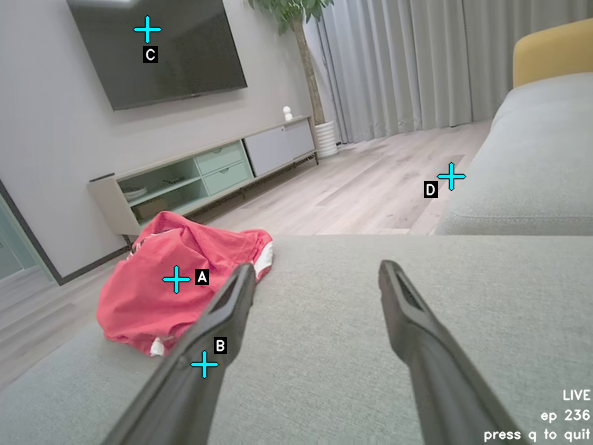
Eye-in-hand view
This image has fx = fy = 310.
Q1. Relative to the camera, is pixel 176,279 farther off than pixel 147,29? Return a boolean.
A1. False

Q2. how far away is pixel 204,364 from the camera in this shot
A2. About 0.07 m.

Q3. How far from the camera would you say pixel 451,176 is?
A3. About 1.71 m.

